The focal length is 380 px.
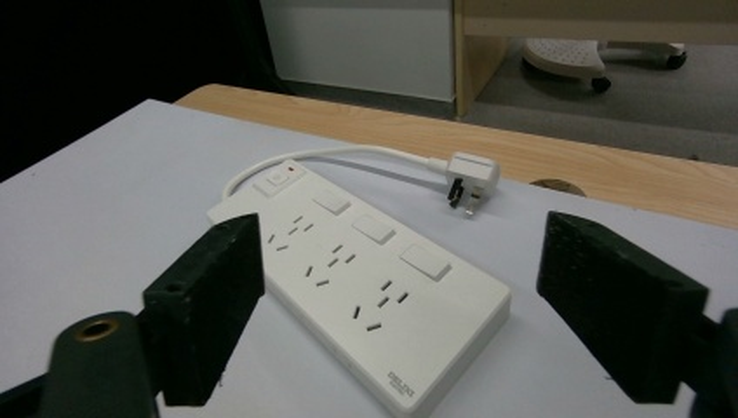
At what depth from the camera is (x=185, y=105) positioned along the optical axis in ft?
1.864

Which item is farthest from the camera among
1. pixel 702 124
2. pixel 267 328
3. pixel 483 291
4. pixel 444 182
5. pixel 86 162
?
pixel 702 124

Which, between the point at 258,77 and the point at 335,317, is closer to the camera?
the point at 335,317

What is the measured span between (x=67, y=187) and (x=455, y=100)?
1381 mm

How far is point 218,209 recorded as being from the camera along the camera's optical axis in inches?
11.66

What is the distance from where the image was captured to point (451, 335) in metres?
0.189

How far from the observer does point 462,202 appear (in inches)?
11.46

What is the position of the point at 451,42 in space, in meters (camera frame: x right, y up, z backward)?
(0.305, 0.608, -1.382)

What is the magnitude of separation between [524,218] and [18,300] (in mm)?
391

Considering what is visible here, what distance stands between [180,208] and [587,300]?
1.136ft

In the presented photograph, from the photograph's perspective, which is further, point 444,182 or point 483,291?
point 444,182

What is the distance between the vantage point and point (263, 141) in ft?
1.341

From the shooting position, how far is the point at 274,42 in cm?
172.6

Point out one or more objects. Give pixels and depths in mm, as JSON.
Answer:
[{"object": "plug", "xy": [470, 180], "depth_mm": 270}, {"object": "switches", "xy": [375, 229], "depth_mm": 250}, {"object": "sockets", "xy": [336, 262], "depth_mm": 236}]

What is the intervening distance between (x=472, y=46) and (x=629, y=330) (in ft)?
5.183

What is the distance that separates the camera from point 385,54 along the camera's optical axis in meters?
1.524

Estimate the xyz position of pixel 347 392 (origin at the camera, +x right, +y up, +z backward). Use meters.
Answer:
(-0.011, -0.098, -0.201)

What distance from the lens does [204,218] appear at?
1.083 ft
